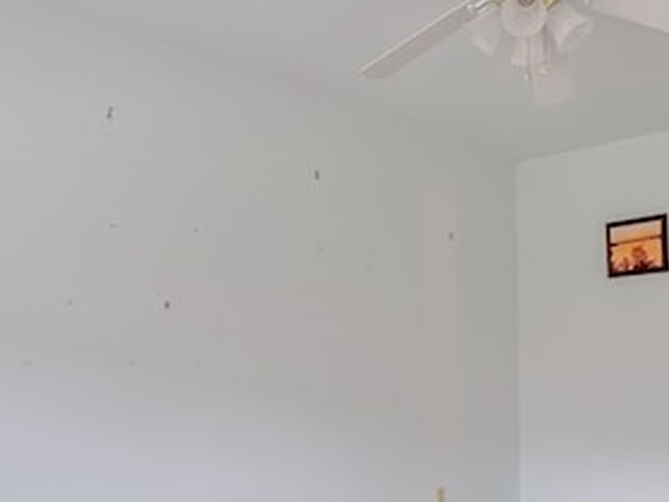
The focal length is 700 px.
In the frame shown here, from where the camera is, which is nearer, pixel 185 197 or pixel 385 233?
pixel 185 197

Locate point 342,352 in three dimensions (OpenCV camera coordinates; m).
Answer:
(0.05, 0.51, 3.50)

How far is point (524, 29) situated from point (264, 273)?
5.57 ft

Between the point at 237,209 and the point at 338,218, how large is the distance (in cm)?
57

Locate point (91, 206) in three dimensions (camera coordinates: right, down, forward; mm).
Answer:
(-870, -145, 2787)

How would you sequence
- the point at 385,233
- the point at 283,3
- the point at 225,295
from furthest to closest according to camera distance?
the point at 385,233 → the point at 225,295 → the point at 283,3

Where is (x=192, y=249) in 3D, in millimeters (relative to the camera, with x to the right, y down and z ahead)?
(-566, 10, 3036)

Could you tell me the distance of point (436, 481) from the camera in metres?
3.83

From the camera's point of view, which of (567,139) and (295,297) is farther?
(567,139)

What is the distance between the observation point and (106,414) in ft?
8.93

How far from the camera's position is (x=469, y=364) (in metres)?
4.13

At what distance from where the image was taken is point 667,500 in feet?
12.0

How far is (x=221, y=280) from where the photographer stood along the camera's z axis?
310 cm

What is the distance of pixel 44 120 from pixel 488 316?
8.74ft

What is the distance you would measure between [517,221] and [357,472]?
2.04m

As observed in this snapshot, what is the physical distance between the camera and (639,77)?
3090 mm

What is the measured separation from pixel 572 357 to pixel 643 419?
1.92 ft

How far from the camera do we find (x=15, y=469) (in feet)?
8.20

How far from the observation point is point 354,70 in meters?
3.25

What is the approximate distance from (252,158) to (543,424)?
8.17ft

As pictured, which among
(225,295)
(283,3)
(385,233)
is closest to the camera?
(283,3)

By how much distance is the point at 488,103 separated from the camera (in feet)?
11.6

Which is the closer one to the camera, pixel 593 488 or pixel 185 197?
pixel 185 197
